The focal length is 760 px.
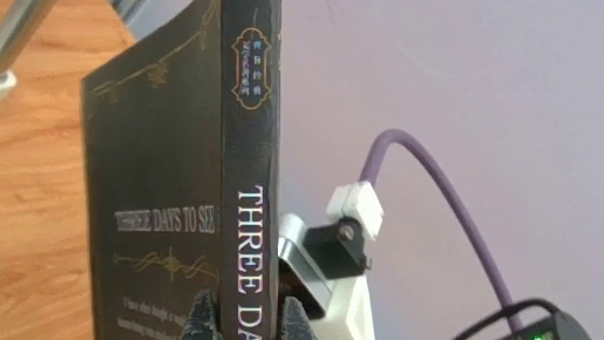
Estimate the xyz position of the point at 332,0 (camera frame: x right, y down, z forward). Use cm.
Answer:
(3.1, -18.2, 84.2)

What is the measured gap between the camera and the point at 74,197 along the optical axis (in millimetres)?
666

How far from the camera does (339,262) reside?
29.9cm

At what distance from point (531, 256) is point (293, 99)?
0.310 metres

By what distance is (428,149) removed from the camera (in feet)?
2.652

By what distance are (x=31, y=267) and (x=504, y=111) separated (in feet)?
1.547

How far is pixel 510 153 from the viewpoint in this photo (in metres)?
0.770

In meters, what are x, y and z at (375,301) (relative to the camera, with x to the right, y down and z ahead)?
(0.082, 0.150, 0.858)

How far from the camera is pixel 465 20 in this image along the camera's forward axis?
780mm

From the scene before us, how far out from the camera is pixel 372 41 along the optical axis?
2.711ft

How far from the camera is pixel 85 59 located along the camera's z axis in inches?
32.18

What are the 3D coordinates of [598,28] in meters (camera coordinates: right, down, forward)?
(0.271, -0.129, 0.725)

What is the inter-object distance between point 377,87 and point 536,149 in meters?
0.177

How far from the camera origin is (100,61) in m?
0.836

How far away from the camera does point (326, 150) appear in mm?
863

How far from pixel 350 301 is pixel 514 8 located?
1.766ft
